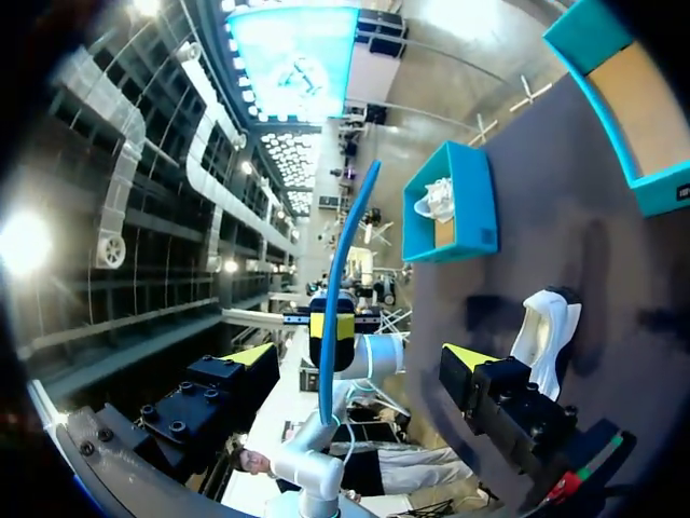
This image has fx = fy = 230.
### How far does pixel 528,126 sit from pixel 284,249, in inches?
294.2 inches

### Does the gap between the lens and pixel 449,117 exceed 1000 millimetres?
Yes

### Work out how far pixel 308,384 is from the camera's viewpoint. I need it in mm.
4742 millimetres

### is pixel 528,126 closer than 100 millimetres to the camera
No

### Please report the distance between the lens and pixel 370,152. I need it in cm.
608.3 centimetres

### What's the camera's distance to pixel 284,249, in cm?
722.8 centimetres

